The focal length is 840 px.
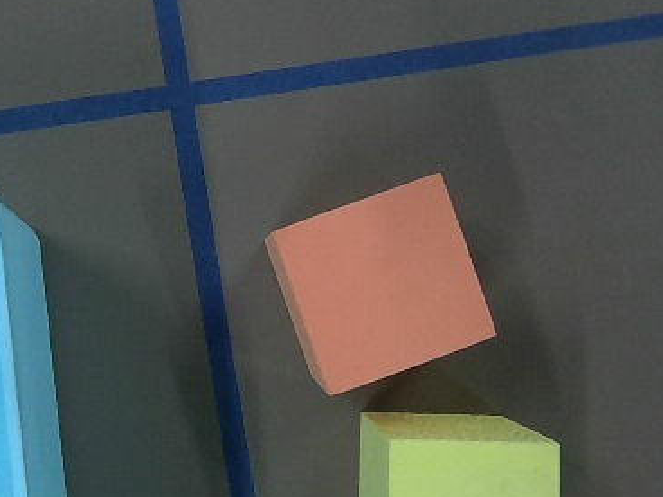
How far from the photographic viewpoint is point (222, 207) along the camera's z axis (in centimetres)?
34.6

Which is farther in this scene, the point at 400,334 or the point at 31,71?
the point at 31,71

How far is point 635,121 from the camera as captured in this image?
14.56 inches

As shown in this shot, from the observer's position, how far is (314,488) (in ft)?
1.143

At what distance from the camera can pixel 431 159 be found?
14.09 inches

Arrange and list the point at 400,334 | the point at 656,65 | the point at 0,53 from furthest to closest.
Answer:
the point at 656,65 > the point at 0,53 > the point at 400,334

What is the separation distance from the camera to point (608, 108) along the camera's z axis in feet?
1.208

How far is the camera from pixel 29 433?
0.835 ft

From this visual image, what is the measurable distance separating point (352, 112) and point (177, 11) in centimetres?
8.4

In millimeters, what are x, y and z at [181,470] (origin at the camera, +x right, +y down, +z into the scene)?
(-62, 92, 341)

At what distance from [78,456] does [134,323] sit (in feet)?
0.196

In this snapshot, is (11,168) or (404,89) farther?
(404,89)

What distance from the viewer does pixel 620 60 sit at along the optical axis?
0.370 meters

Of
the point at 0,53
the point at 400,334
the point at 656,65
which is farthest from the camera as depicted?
the point at 656,65

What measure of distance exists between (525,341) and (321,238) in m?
0.117

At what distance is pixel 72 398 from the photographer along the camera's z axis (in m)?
0.336

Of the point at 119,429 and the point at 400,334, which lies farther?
the point at 119,429

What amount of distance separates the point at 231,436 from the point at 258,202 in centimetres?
9.8

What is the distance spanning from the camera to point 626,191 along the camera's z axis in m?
0.369

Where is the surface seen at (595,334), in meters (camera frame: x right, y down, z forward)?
(0.111, 0.036, 0.366)

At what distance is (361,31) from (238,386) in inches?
6.18

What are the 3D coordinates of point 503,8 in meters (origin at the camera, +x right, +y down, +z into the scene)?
(0.072, -0.101, 0.363)

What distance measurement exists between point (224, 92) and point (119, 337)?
11.1cm
